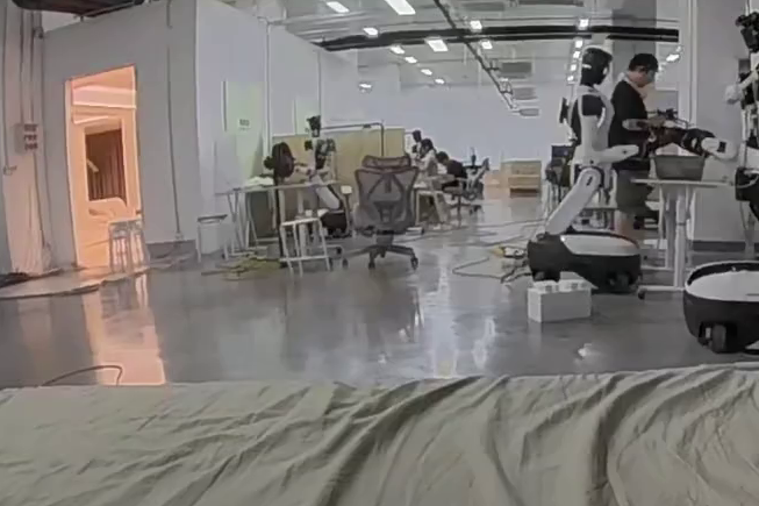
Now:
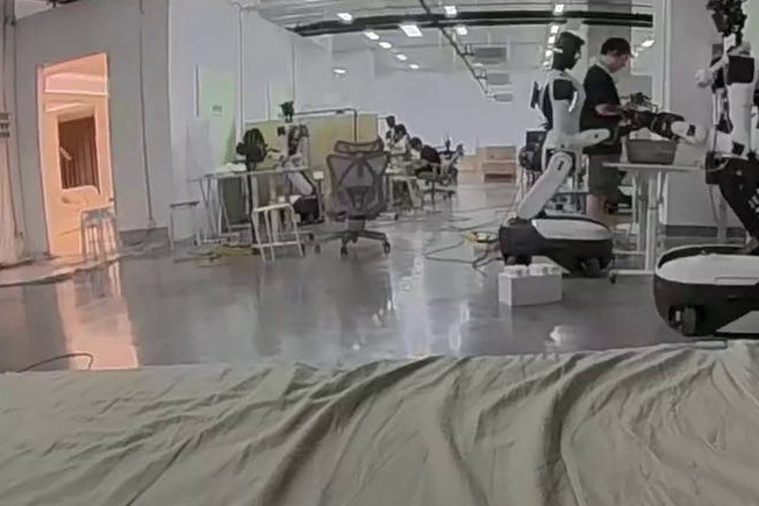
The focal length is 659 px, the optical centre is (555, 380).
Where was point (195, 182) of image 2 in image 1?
[223, 195]
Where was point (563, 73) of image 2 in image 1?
[591, 89]
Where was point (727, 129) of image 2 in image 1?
[756, 145]
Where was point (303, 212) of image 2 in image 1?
[331, 226]
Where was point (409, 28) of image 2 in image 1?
[435, 43]
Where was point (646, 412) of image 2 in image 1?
[690, 434]
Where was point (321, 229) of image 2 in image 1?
[348, 244]
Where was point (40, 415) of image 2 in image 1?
[74, 431]
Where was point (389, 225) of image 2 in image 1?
[417, 239]
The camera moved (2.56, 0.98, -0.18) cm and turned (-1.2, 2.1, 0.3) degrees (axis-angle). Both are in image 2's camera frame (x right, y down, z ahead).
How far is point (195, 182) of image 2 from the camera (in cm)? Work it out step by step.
Match in image 1: (223, 195)
Lens distortion: too large to triangulate
Depth ≈ 625.2 cm
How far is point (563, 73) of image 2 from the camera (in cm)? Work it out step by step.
Match in image 1: (591, 89)
Lens distortion: too large to triangulate
Depth ≈ 379.7 cm
